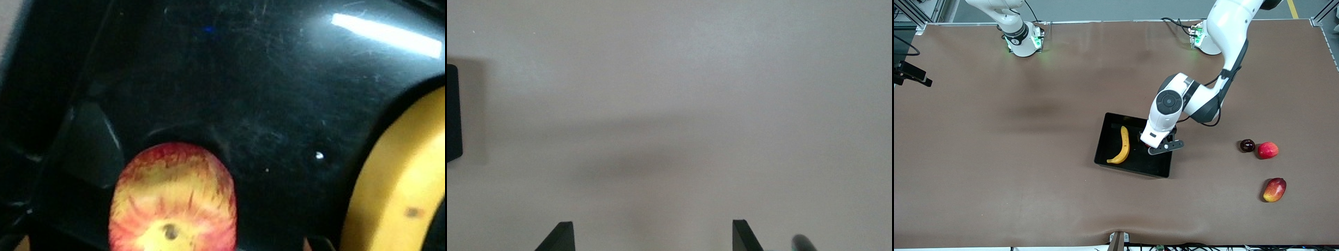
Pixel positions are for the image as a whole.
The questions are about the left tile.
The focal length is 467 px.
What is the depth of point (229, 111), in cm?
27.9
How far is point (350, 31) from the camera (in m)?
0.268
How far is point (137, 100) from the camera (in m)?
0.280
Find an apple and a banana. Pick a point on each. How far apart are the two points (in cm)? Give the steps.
Apple: at (173, 219), depth ≈ 22.1 cm
Banana: at (407, 191), depth ≈ 23.9 cm
Difference across the image ≈ 12.0 cm
Depth difference = 23.9 - 22.1 = 1.8 cm
Total distance = √(difference across the image² + depth difference²) = √(12.0² + 1.8²) = 12.1 cm
